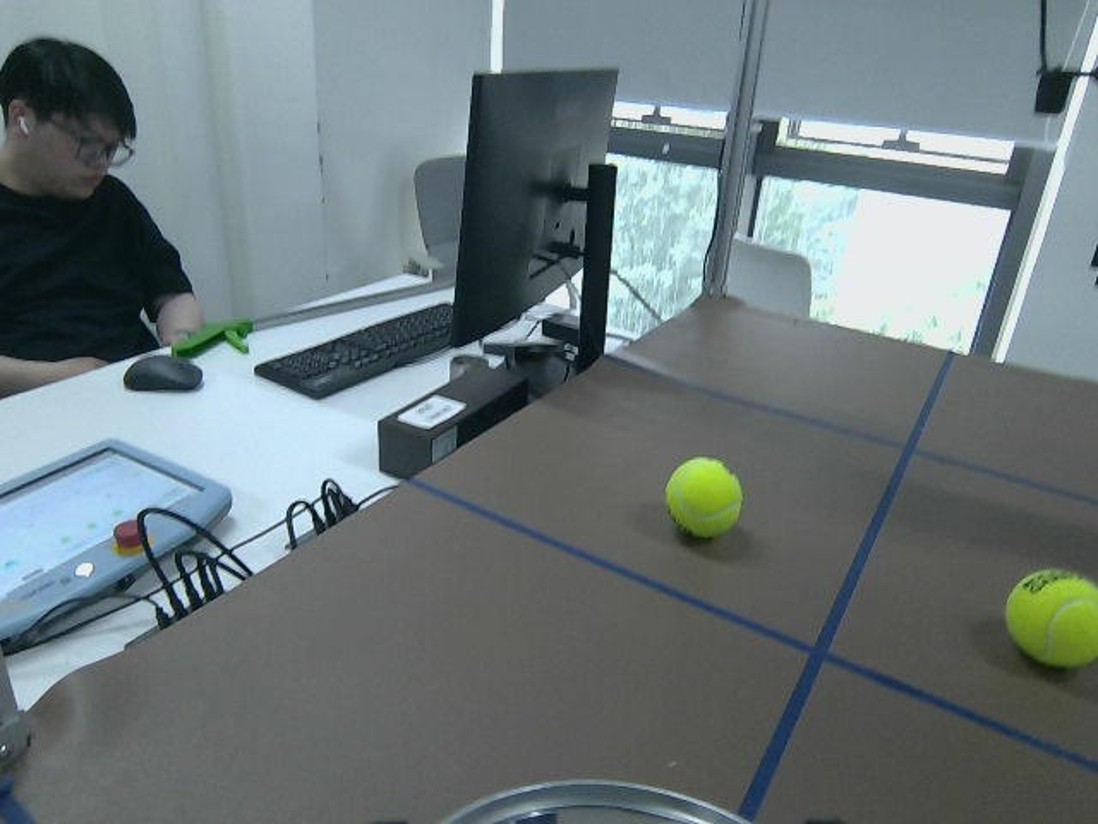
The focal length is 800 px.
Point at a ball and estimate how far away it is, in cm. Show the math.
Location: (1054, 601)
Edges: (1051, 569), (1051, 665)
Size in the image = 665 - 569 = 96 px
Real size: about 6.9 cm
Distance = focal length * real size / size in the image = 800 * 6.9 / 96 = 57.5 cm
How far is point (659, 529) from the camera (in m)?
0.72
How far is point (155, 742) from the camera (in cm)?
47.6
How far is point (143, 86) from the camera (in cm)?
221.7
